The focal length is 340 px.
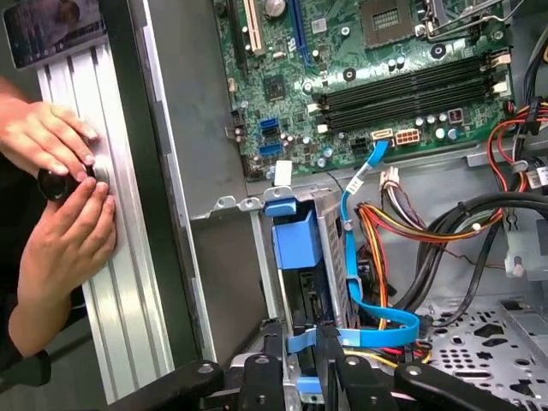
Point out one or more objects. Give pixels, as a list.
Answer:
- smooth blue plastic cable (351,264)

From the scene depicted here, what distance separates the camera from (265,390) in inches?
3.61

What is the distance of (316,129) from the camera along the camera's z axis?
1.066 ft

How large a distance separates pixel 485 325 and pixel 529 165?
0.133 meters

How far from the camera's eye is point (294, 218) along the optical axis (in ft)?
0.658

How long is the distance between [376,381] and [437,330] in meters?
0.222

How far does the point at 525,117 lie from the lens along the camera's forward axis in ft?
0.801

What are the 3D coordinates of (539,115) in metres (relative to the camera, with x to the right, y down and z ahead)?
(0.189, -0.067, 0.239)

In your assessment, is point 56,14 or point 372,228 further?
point 56,14

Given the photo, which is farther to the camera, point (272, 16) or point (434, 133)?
point (272, 16)

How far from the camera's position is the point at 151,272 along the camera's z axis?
0.428 meters

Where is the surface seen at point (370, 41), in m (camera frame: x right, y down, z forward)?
(0.086, -0.150, 0.301)

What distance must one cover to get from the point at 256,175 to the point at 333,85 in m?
0.113

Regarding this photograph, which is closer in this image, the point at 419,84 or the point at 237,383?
the point at 237,383

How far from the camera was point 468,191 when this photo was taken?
11.90 inches

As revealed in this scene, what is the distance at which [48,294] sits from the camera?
0.436 metres

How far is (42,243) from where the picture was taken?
39.5cm

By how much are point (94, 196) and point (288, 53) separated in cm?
27.9
